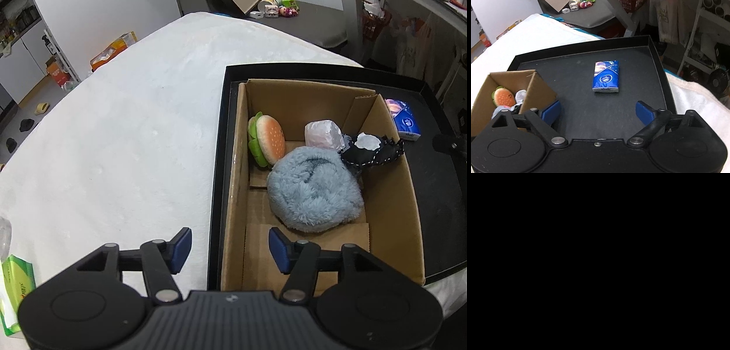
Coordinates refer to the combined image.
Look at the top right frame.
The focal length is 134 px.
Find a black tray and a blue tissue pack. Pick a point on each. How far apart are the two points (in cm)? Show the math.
Black tray: pixel (576, 77), depth ≈ 30.4 cm
Blue tissue pack: pixel (606, 77), depth ≈ 26.1 cm
Gap in the image plane ≈ 6.6 cm
Depth gap = 30.4 - 26.1 = 4.3 cm
Total distance = √(gap in the image plane² + depth gap²) = √(6.6² + 4.3²) = 7.9 cm
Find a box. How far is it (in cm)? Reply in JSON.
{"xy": [537, 89], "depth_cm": 19.1}
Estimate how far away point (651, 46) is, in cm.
29.8
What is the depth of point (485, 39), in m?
1.49
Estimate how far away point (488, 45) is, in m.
1.51
